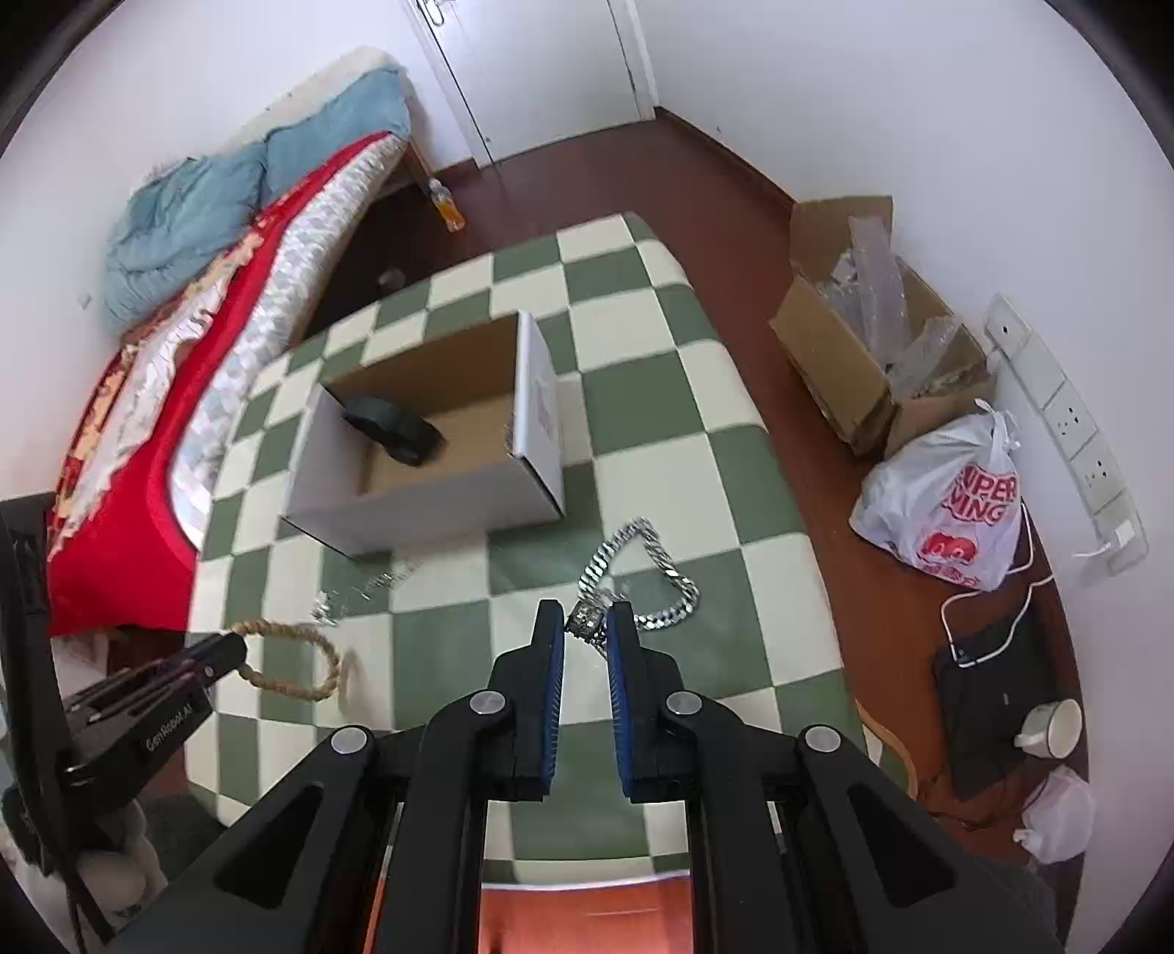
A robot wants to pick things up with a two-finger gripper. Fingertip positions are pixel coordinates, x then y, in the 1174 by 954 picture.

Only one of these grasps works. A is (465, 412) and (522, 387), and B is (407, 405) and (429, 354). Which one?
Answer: B

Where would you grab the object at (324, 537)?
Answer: [[510, 409], [570, 382]]

